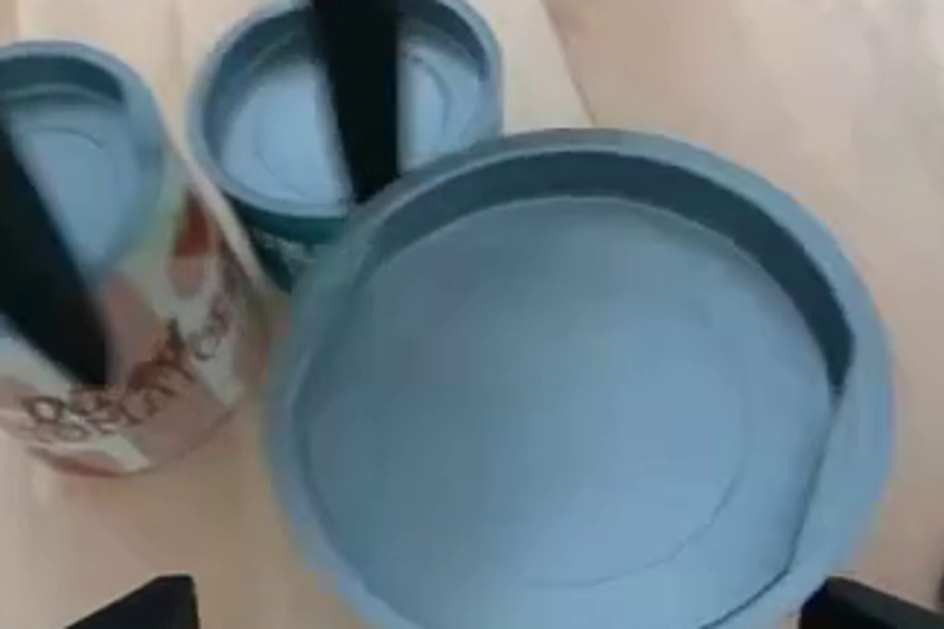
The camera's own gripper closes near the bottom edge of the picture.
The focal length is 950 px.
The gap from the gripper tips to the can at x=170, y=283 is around 3.7 in.
